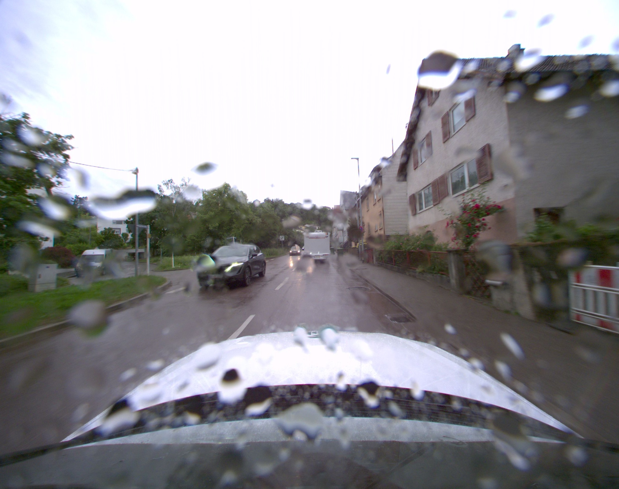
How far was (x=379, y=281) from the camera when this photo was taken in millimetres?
8606

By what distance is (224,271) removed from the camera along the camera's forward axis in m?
8.72

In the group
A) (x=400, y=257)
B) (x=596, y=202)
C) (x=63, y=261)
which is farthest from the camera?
(x=63, y=261)

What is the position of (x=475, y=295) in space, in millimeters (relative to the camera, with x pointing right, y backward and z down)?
(4003, -5729, 1285)

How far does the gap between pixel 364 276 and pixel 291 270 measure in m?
5.57

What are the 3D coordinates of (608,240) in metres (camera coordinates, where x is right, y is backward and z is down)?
(5.54, -4.35, -0.05)

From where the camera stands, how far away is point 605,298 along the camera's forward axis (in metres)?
3.35

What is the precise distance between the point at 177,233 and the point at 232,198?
13.9m

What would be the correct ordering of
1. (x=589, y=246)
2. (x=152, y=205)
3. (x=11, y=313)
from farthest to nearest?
(x=152, y=205)
(x=11, y=313)
(x=589, y=246)

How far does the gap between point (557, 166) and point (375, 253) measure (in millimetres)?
8837

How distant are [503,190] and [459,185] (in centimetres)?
355

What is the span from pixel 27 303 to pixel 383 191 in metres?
20.9

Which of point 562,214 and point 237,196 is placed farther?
point 237,196

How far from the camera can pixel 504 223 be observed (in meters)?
7.64

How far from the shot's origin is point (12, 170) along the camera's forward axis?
9.42 metres

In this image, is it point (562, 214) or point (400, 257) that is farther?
point (400, 257)

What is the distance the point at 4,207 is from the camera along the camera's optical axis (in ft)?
29.7

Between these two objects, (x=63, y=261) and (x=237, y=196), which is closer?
(x=63, y=261)

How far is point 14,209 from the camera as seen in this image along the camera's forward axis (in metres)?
9.15

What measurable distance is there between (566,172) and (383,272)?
705 cm

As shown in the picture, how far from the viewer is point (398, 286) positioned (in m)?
7.53

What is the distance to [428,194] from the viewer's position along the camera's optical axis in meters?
13.4

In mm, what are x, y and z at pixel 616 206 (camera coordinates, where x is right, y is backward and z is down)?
(9390, -7172, -1114)
